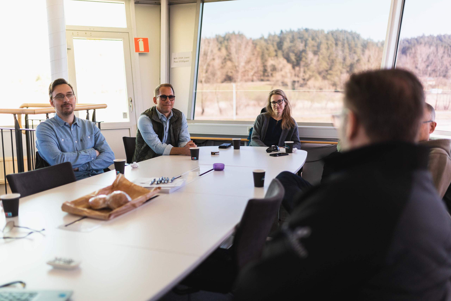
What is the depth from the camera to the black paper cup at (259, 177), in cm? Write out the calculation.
Edges: (258, 169), (258, 187)
Actual span across the view ~ 10.5 cm
Span in the image = 187 - 169 = 18 px
Focal length ~ 330 px
Depth = focal length * actual span / span in the image = 330 * 10.5 / 18 = 192.5 cm
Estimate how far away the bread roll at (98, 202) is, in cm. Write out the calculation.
Edges: (88, 201), (106, 201)
Actual span across the view ~ 8.3 cm
Span in the image = 106 - 88 = 18 px
Depth = focal length * actual span / span in the image = 330 * 8.3 / 18 = 152.2 cm
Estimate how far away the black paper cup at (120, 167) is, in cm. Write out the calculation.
Edges: (117, 159), (117, 174)
Actual span across the view ~ 10.5 cm
Span in the image = 174 - 159 = 15 px
Depth = focal length * actual span / span in the image = 330 * 10.5 / 15 = 231.0 cm
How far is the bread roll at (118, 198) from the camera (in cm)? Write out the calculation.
Edges: (107, 205), (127, 194)
Actual span across the view ~ 10.7 cm
Span in the image = sqrt((127 - 107)**2 + (205 - 194)**2) = 23 px
Depth = focal length * actual span / span in the image = 330 * 10.7 / 23 = 153.5 cm
